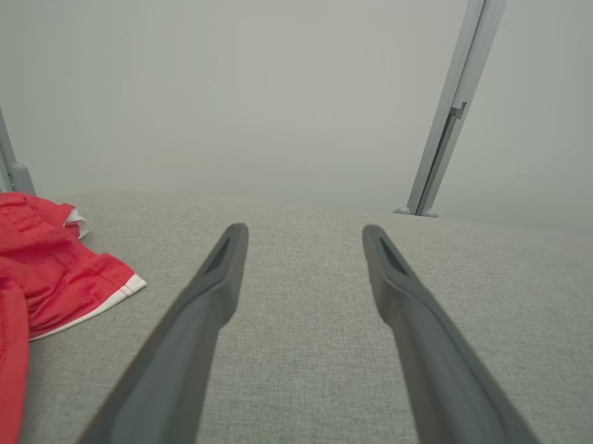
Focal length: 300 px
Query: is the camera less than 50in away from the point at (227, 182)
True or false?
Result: true
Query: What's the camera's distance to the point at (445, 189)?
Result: ~28.1in
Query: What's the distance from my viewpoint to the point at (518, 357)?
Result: ~8.9in
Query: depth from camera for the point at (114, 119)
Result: ~27.1in
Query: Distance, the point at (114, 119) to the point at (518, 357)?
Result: ~32.3in
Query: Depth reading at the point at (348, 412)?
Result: ~7.4in
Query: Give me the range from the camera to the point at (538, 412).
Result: ~7.5in
